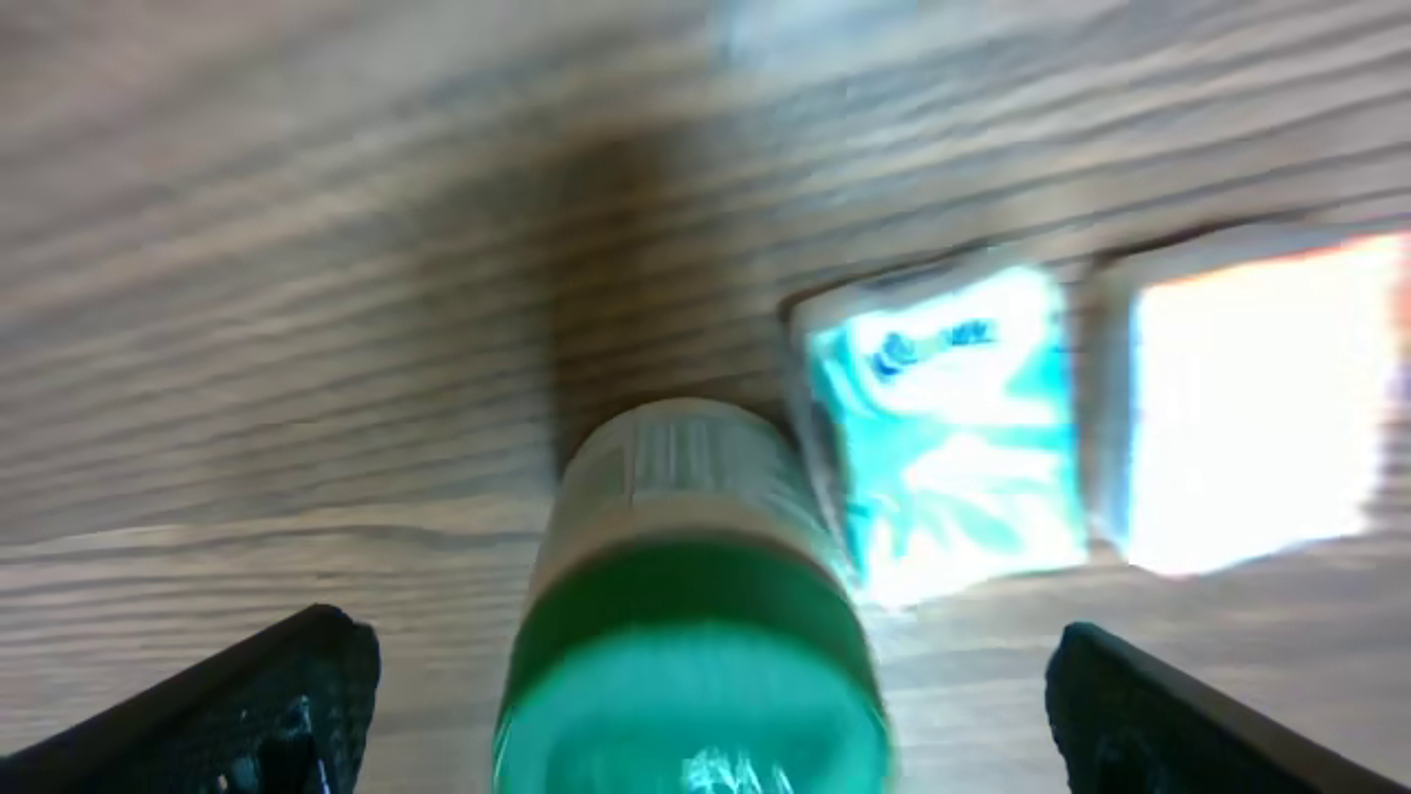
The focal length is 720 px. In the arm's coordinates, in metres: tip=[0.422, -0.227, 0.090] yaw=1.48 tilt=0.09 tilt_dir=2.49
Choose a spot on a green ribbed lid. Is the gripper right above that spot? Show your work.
Green ribbed lid: at (693, 684)
Where the gripper would land: (697, 570)
Error right in the image ≈ -0.001 m
Error up in the image ≈ -0.013 m
Image right, in the arm's axes = (cos(yaw), sin(yaw)) = (cos(1.48), sin(1.48)) = (0.091, 0.996)
Image up, in the arm's axes = (-sin(yaw), cos(yaw)) = (-0.996, 0.091)
Move = error right · image right + error up · image up = -0.001 · (0.091, 0.996) + (-0.013) · (-0.996, 0.091) = (0.013, -0.002) m
New position = tip + move = (0.422, -0.227) + (0.013, -0.002) = (0.435, -0.229) m
Length of the move = √(0.013² + (-0.002)²) = 0.013 m
Lined up (within 0.02 m)? 0.013 < 0.02, so yes
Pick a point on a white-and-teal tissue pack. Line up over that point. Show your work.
White-and-teal tissue pack: at (933, 384)
Where the gripper would land: (697, 570)
Error right in the image ≈ 0.051 m
Error up in the image ≈ 0.014 m
Image right, in the arm's axes = (cos(yaw), sin(yaw)) = (cos(1.48), sin(1.48)) = (0.091, 0.996)
Image up, in the arm's axes = (-sin(yaw), cos(yaw)) = (-0.996, 0.091)
Move = error right · image right + error up · image up = 0.051 · (0.091, 0.996) + 0.014 · (-0.996, 0.091) = (-0.009, 0.052) m
New position = tip + move = (0.422, -0.227) + (-0.009, 0.052) = (0.413, -0.175) m
Length of the move = √((-0.009)² + 0.052²) = 0.053 m
Lined up already (within 0.02 m)? 0.053 ≥ 0.02, so no
